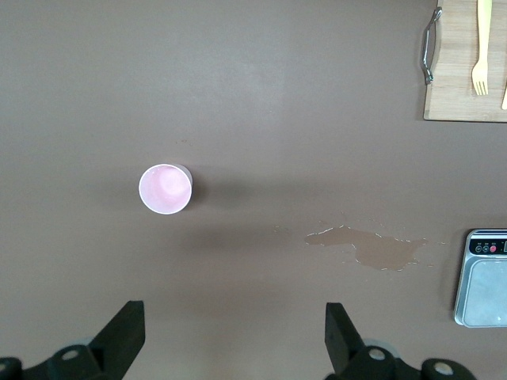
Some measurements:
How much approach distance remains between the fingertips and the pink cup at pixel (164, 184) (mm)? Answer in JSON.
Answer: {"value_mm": 370}
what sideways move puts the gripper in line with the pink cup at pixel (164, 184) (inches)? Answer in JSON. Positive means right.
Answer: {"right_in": -5.8}
